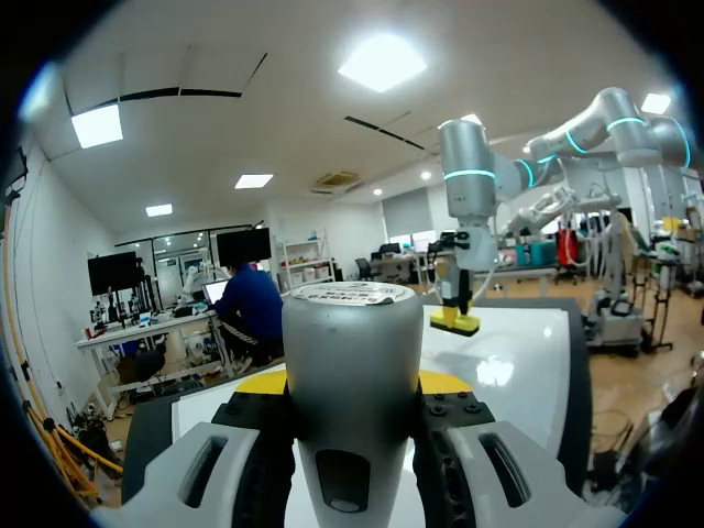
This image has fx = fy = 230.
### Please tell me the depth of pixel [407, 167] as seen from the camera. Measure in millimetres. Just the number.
4257

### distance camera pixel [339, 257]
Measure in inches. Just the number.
229.7

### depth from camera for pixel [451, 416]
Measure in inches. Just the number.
2.5

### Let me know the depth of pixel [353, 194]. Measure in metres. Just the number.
5.468

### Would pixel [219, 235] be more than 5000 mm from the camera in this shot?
nope

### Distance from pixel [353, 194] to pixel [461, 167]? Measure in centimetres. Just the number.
541.4

